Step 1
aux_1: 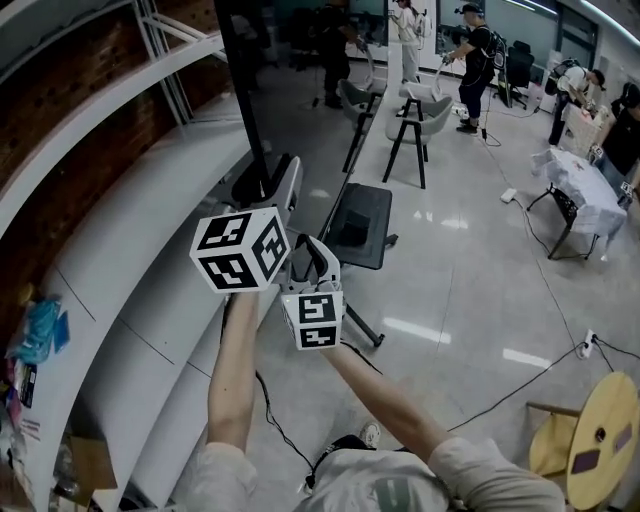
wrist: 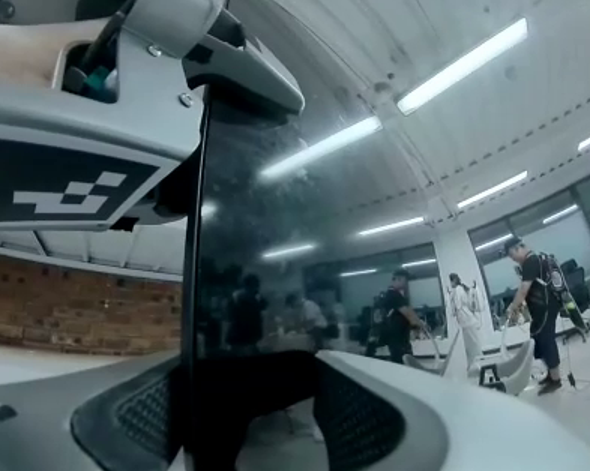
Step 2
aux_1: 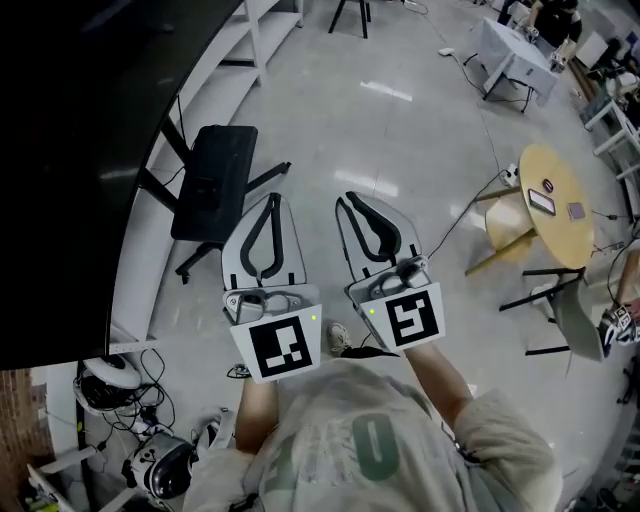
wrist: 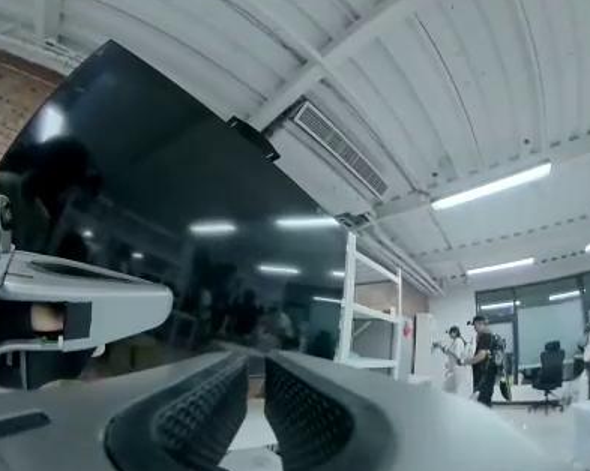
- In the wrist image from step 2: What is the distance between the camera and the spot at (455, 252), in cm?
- about 365.3 centimetres
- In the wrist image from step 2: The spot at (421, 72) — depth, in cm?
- about 140.1 centimetres
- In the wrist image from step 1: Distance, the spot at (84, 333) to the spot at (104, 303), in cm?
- about 15.9 centimetres
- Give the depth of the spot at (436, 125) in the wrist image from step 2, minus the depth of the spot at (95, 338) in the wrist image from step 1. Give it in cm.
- 109.2 centimetres
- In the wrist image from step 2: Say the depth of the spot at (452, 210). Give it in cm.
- about 278.4 centimetres
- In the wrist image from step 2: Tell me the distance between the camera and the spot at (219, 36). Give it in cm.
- about 128.6 centimetres
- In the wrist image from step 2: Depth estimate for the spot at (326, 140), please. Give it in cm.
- about 176.3 centimetres
